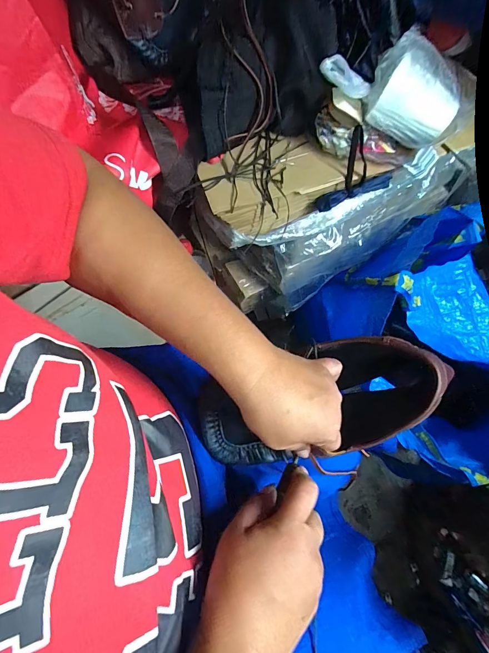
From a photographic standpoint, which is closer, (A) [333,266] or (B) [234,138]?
(B) [234,138]

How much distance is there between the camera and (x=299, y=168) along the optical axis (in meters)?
0.456

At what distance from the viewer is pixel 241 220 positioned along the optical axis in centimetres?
44.5

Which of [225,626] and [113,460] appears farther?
[225,626]

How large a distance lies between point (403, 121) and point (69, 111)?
1.301 feet

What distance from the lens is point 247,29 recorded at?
1.257 feet

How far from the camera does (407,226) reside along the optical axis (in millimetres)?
606

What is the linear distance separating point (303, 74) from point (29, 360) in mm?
422

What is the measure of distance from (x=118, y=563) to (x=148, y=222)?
211mm

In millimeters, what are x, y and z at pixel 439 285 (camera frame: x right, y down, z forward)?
(380, -81, 654)

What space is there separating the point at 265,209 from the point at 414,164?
211 mm

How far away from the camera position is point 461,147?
482mm

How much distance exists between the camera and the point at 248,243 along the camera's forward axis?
0.455m

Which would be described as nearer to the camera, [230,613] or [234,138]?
[230,613]

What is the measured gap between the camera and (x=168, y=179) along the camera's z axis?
439 millimetres

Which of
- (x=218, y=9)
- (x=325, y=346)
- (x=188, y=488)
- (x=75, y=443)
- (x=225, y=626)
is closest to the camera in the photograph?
(x=75, y=443)

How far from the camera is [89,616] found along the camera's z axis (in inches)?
6.05

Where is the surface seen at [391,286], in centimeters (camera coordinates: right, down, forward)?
(21.3, -5.8, 48.7)

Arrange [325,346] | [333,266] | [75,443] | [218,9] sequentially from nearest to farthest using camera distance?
[75,443] → [325,346] → [218,9] → [333,266]

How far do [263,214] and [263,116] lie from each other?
0.114 metres

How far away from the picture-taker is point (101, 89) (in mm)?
445

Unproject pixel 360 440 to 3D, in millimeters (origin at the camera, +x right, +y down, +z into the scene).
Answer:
(105, 103, 305)

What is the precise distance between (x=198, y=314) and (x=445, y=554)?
2.451 feet
